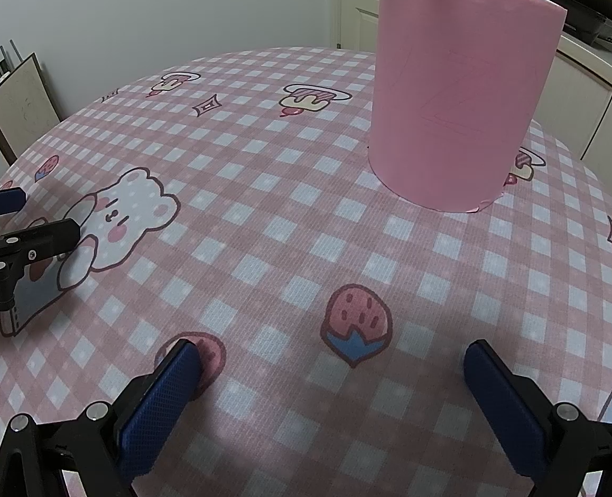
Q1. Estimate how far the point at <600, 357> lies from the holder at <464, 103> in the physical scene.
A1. The 3D distance between the holder at <464, 103> and the point at <600, 357> comes to 12.4 cm.

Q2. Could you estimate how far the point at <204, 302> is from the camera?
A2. The point at <204, 302> has a depth from the camera of 12.7 cm.

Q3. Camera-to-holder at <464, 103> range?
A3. The holder at <464, 103> appears at a camera distance of 10.3 cm.

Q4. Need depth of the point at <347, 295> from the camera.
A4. The point at <347, 295> is at a depth of 12.5 cm.

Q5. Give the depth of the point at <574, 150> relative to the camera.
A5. Seen from the camera, the point at <574, 150> lies at a depth of 25.6 cm.

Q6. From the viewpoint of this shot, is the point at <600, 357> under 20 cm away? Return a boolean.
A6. true

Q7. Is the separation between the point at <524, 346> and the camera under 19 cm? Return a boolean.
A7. true

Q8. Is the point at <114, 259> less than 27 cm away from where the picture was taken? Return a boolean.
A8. true

